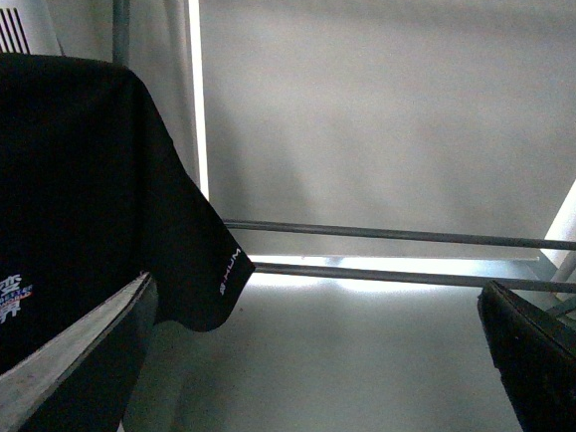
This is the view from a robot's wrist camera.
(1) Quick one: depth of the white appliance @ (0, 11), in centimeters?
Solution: The white appliance @ (0, 11) lies at roughly 41.5 cm from the camera.
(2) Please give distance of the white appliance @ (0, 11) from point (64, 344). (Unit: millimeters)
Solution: The real-world distance between the white appliance @ (0, 11) and point (64, 344) is approximately 499 mm.
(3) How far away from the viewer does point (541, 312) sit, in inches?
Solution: From the viewpoint of this photo, point (541, 312) is 3.3 in away.
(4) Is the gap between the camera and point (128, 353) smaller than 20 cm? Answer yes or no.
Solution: Yes.
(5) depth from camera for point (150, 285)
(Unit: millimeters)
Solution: The distance from the camera to point (150, 285) is 99 mm.
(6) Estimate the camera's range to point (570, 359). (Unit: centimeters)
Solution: The range from the camera to point (570, 359) is 7.3 cm.
